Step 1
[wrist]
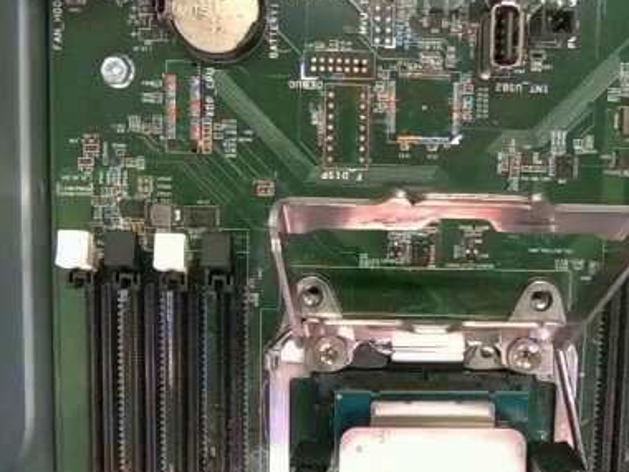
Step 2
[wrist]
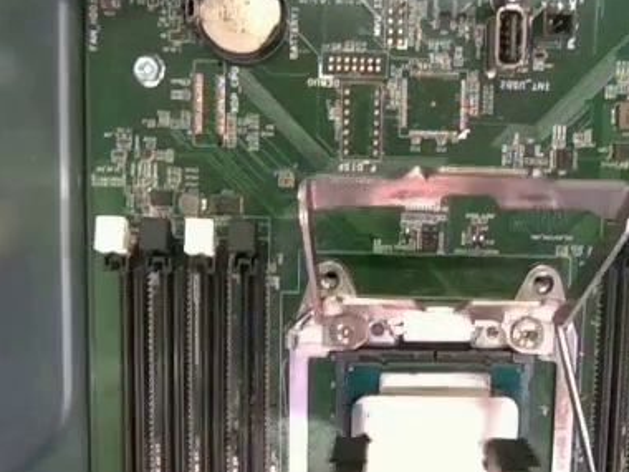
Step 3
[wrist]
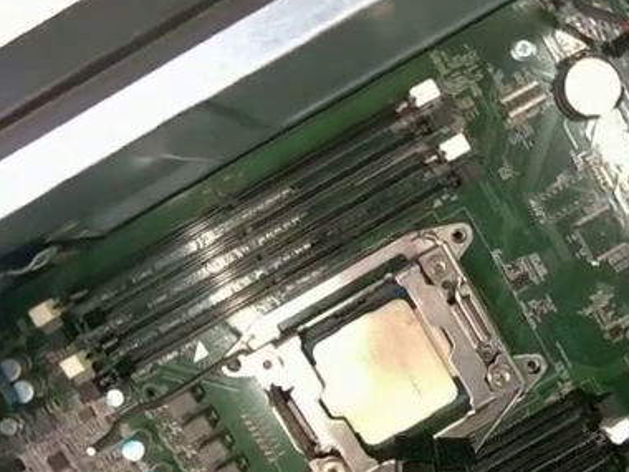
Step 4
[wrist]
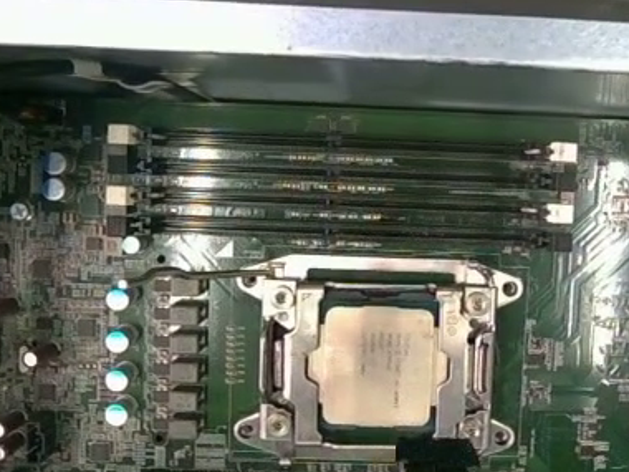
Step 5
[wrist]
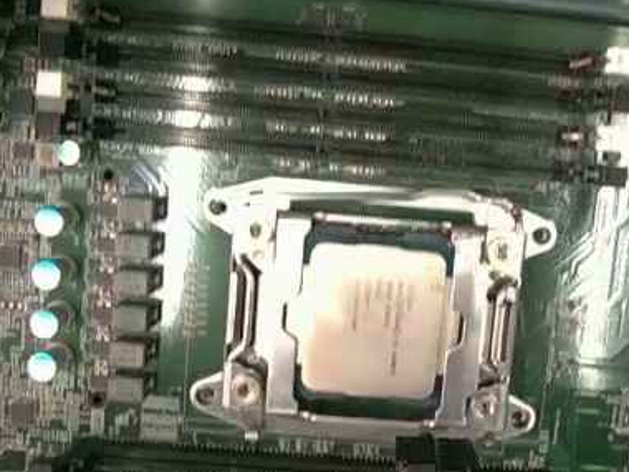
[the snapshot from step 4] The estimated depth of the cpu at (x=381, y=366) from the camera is 235 millimetres.
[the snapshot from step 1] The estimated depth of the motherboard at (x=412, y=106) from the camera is 155 millimetres.
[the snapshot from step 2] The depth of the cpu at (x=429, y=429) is 164 millimetres.
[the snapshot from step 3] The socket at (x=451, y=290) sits 234 millimetres from the camera.
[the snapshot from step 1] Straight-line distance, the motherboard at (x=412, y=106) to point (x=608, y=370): 81 millimetres.
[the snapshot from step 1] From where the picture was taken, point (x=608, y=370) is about 156 millimetres away.
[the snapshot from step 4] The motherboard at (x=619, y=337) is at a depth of 235 millimetres.
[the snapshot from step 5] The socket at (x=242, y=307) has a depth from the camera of 194 millimetres.
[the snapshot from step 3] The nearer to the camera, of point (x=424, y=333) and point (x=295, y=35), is point (x=295, y=35).
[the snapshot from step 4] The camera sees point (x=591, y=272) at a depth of 233 millimetres.
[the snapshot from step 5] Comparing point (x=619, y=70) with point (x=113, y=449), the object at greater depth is point (x=113, y=449).
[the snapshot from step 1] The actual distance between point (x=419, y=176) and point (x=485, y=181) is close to 16 millimetres.
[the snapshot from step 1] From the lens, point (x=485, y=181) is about 156 millimetres away.
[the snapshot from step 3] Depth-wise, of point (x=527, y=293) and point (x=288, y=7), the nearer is point (x=288, y=7).
